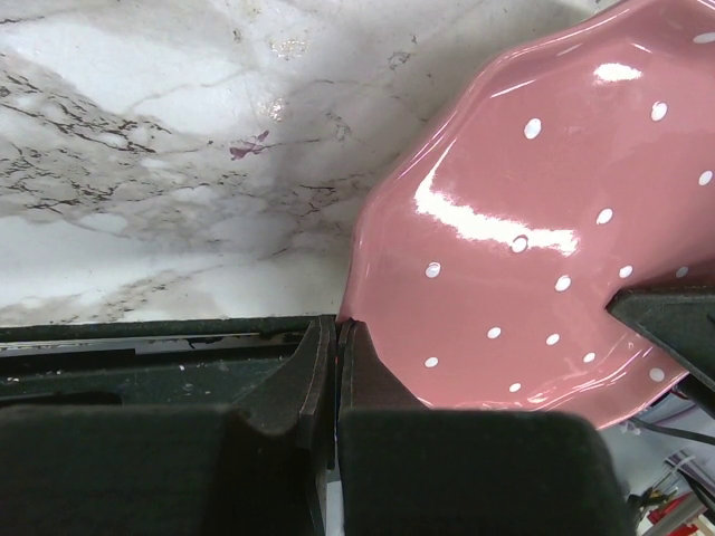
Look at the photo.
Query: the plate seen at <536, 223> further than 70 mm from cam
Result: yes
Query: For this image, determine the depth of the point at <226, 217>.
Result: ~158 mm
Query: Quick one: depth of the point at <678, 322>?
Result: ~182 mm
